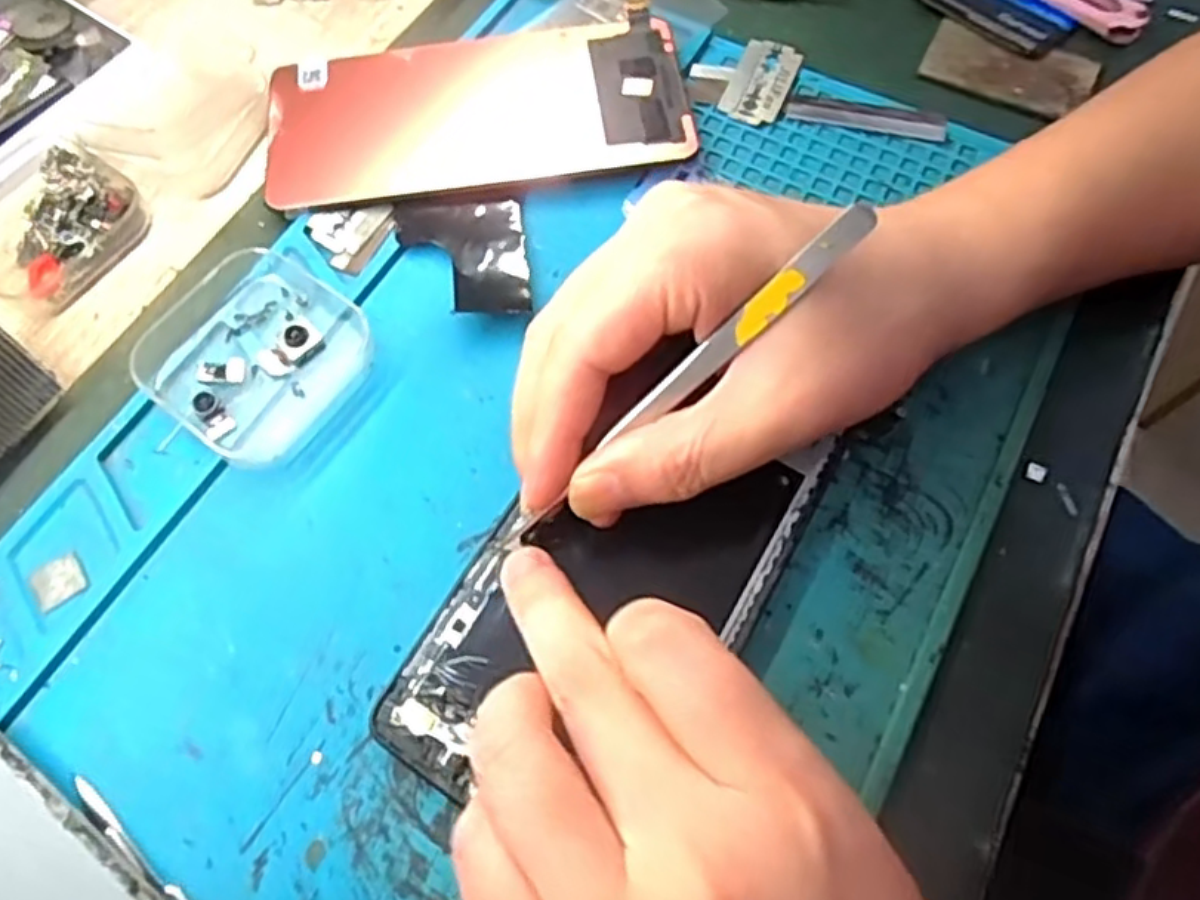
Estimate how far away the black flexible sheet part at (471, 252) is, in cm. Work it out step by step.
Edges: (397, 238), (525, 239)
Physical size: about 4.5 cm
Apparent size = sqrt((525 - 397)^2 + (239 - 238)^2) = 128 px
Focal length: about 860 px
Distance = focal length * physical size / apparent size = 860 * 4.5 / 128 = 30.2 cm
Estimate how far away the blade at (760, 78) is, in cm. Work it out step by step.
Edges: (779, 43), (744, 123)
Physical size: about 3.4 cm
Apparent size = sqrt((779 - 744)^2 + (123 - 43)^2) = 87 px
Distance = focal length * physical size / apparent size = 860 * 3.4 / 87 = 33.6 cm
